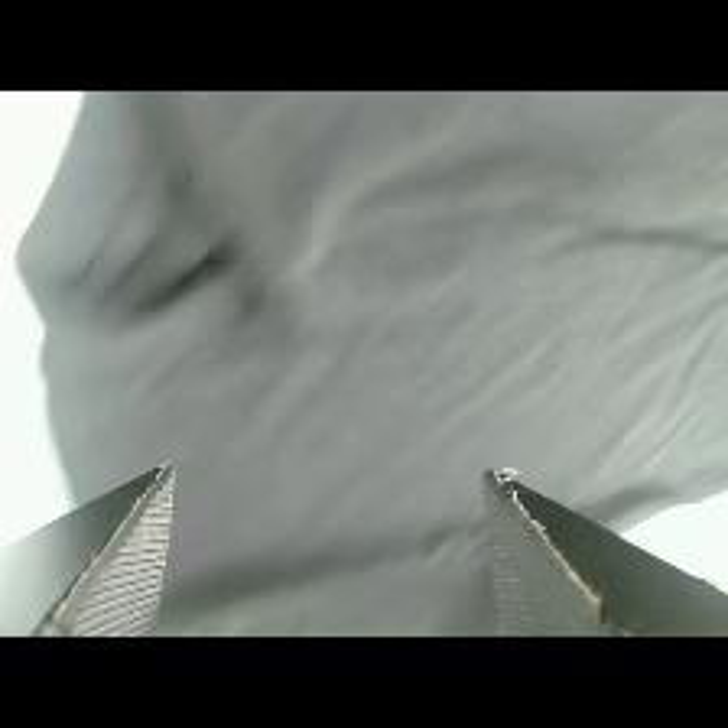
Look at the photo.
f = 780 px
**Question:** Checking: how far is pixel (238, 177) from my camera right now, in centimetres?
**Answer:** 21.6

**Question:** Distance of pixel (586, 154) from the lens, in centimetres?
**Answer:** 28.9

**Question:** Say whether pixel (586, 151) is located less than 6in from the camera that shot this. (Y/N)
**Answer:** N

